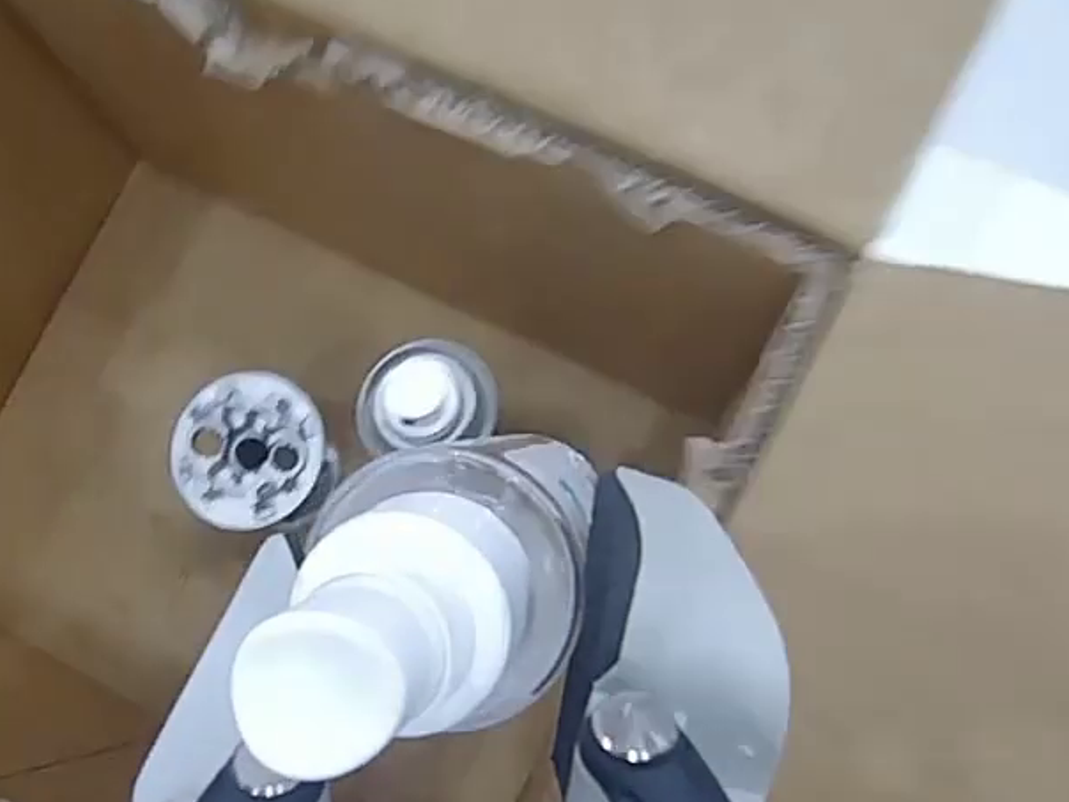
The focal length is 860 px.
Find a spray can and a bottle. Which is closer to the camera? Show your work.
Spray can: pixel (429, 392), depth ≈ 25.9 cm
Bottle: pixel (452, 579), depth ≈ 9.6 cm
Depths: 9.6 < 25.9
Closer to the camera: bottle
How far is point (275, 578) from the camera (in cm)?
11.2
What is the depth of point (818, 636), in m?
0.184
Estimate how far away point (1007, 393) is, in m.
0.184
